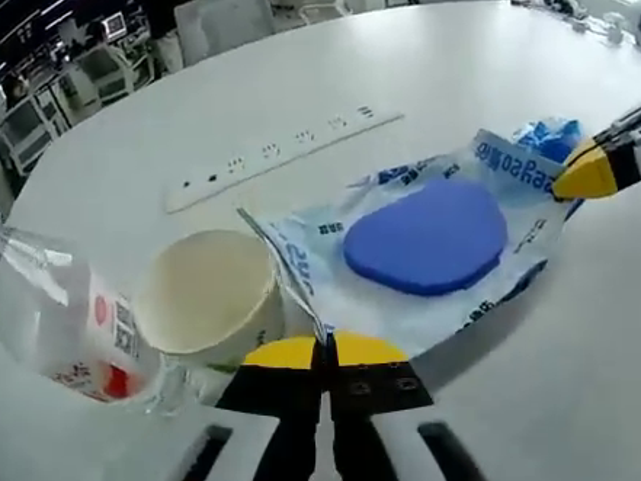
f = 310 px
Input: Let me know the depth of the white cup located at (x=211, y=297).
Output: 13.5 centimeters
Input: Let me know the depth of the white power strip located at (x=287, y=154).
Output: 32.1 centimeters
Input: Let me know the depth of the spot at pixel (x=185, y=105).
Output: 48.5 centimeters
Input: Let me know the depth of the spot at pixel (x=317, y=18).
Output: 214.5 centimeters
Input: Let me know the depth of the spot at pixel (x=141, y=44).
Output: 199.4 centimeters
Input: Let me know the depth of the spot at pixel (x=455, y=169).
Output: 20.6 centimeters
